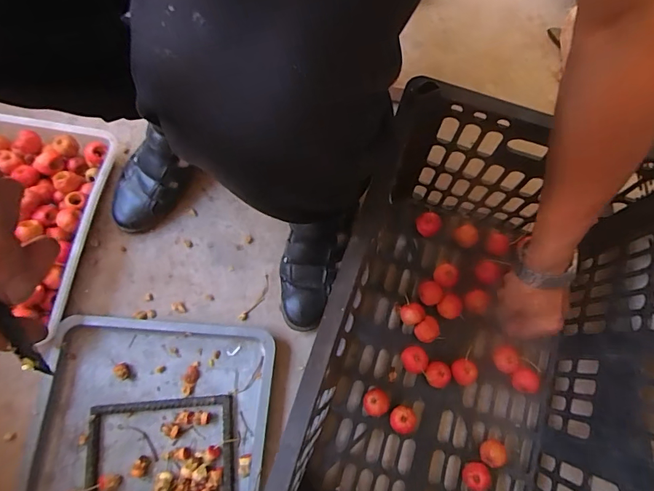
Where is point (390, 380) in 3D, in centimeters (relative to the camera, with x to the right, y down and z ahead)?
(8.9, 18.8, 57.2)

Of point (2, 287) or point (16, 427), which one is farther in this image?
point (16, 427)

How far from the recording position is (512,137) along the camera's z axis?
408 millimetres

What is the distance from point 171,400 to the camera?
0.581 m

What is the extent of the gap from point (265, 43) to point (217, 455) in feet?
1.767

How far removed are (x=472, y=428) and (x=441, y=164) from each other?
35.3 centimetres

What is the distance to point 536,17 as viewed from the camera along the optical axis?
2.392 feet

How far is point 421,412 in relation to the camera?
0.558 metres

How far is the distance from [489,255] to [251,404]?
39.5 centimetres

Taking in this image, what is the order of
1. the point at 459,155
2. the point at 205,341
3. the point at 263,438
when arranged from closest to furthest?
1. the point at 459,155
2. the point at 263,438
3. the point at 205,341

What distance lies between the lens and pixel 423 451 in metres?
0.540

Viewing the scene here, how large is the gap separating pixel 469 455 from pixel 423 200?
35.4cm

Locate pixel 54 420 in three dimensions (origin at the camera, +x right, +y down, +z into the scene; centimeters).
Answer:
(-36.0, 23.2, 57.5)

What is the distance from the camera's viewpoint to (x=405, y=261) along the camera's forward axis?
24.12 inches

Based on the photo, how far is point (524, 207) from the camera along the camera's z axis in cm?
52.3

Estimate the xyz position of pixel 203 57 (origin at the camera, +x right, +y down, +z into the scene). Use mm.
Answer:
(-49, -74, 168)

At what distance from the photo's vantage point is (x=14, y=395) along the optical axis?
59.2 centimetres

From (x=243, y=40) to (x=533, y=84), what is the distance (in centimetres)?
69.3

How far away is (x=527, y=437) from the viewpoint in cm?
53.3

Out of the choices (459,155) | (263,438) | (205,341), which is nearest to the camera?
(459,155)

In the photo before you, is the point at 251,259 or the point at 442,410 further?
the point at 251,259

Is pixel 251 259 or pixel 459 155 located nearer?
pixel 459 155

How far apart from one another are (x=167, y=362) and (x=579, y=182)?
557 millimetres
